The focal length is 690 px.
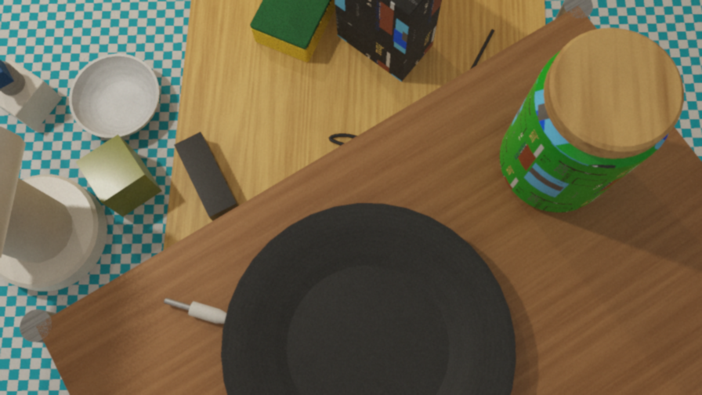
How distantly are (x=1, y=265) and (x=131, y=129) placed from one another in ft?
0.67

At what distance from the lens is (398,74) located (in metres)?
0.81

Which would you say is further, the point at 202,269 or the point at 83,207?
the point at 83,207

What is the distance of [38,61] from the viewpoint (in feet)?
2.77

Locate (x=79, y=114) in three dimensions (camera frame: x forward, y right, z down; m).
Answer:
(0.800, -0.315, -0.096)

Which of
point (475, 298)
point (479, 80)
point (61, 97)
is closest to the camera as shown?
point (475, 298)

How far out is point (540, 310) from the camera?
435 millimetres

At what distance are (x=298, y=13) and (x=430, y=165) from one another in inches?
16.21

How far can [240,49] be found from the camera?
0.84 meters

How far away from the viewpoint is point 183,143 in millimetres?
778

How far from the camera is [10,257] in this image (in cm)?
74.6

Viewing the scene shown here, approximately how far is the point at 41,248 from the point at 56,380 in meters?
0.15

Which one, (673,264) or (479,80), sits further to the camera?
(479,80)

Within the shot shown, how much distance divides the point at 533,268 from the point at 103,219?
1.699 feet

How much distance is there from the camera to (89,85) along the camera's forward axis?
0.82m

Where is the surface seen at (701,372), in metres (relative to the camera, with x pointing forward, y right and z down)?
(0.424, 0.215, 0.108)

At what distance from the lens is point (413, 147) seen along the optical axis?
1.522 ft
